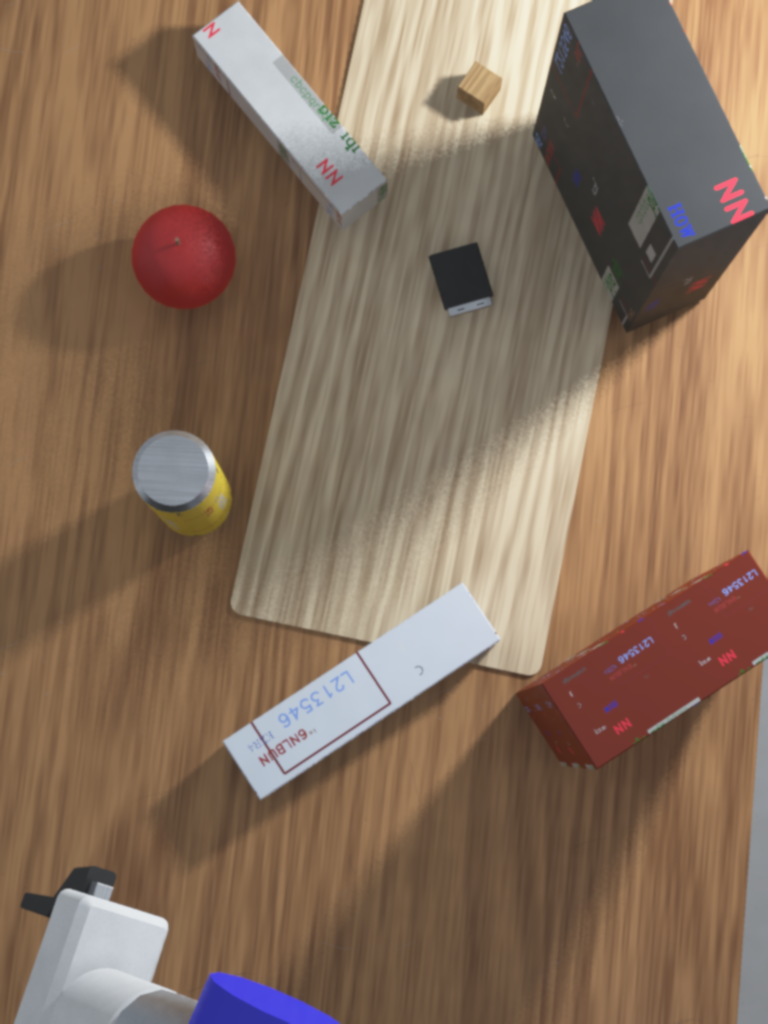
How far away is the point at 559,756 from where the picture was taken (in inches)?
46.89

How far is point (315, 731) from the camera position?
3.871 ft

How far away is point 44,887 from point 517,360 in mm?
496

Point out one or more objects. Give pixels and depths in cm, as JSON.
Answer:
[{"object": "box", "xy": [361, 691], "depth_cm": 118.3}, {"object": "plug", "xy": [462, 279], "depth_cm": 124.9}]

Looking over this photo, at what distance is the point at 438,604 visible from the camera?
3.909ft

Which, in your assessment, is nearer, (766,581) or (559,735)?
(766,581)

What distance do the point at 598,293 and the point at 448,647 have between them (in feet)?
0.923

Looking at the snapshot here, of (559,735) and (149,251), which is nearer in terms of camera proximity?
(559,735)

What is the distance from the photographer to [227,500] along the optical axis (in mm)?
1204

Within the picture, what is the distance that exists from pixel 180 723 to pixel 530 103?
0.514 meters

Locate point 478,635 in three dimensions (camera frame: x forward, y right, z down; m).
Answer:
(1.189, 0.064, 0.084)

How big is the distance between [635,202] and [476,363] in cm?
20.7

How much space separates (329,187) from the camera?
48.27 inches

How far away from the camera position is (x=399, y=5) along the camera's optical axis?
1284 millimetres

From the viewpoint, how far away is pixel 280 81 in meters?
1.236

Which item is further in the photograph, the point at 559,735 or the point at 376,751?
the point at 376,751

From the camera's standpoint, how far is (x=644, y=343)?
1.255 metres

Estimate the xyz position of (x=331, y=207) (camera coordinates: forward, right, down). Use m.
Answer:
(1.236, -0.037, -0.216)
